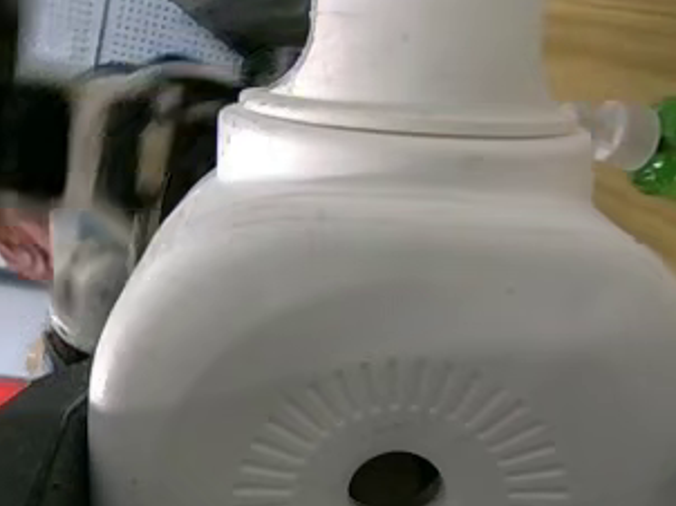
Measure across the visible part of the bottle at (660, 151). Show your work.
Real span: about 4.0 cm
Edge pixels: (660, 104), (660, 195)
Span in pixels = 195 - 104 = 91 px
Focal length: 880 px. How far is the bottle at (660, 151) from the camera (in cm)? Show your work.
Distance from the camera = focal length * real span / span in pixels = 880 * 4.0 / 91 = 38.7 cm
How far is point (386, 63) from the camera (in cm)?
7.3
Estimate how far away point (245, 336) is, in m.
0.071
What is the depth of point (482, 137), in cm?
7.4
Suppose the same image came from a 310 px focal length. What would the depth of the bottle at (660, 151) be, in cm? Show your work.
Distance from the camera = focal length * real span / span in pixels = 310 * 4.0 / 91 = 13.6 cm
